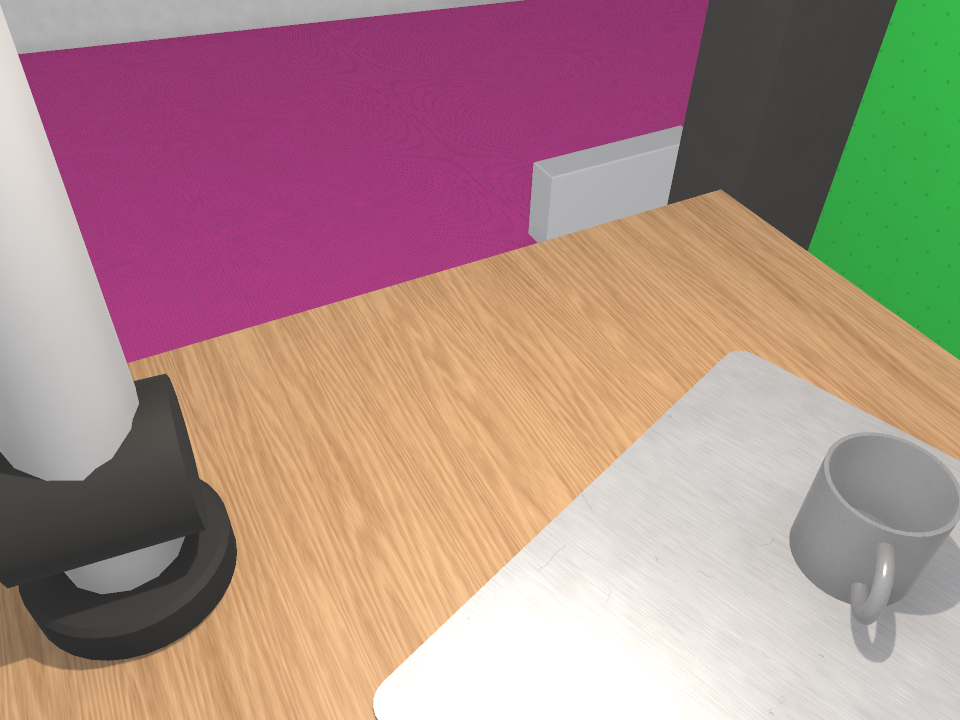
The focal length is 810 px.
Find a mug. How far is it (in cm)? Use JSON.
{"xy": [887, 498], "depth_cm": 56.2}
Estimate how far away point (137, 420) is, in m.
0.441
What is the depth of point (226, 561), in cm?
52.0
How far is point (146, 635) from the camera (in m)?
0.482
